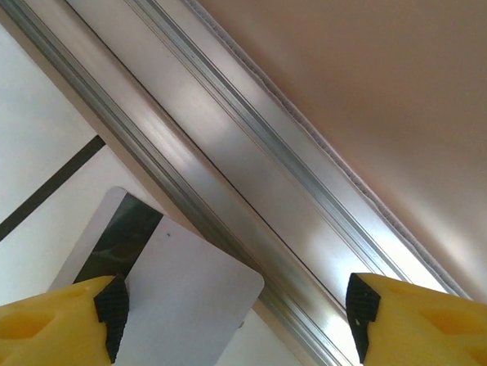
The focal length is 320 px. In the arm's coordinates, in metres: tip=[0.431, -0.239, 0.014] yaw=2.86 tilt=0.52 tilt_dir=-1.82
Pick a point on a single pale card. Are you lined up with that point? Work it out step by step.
Single pale card: pixel (188, 300)
Spot straight below the gripper: (235, 291)
Error right in the image: about -0.014 m
Error up in the image: about -0.002 m
Image right, in the arm's axes = (cos(yaw), sin(yaw)) = (cos(2.86), sin(2.86)) = (-0.961, 0.278)
Image up, in the arm's axes = (-sin(yaw), cos(yaw)) = (-0.278, -0.961)
Move = error right * image right + error up * image up = -0.014 * (-0.961, 0.278) + (-0.002) * (-0.278, -0.961) = (0.014, -0.002) m
Goal = tip + move = (0.431, -0.239) + (0.014, -0.002) = (0.445, -0.241) m
Length of the move = sqrt(0.014^2 + (-0.002)^2) = 0.014 m
Lined up (within 0.02 m)? 0.014 < 0.02, so yes
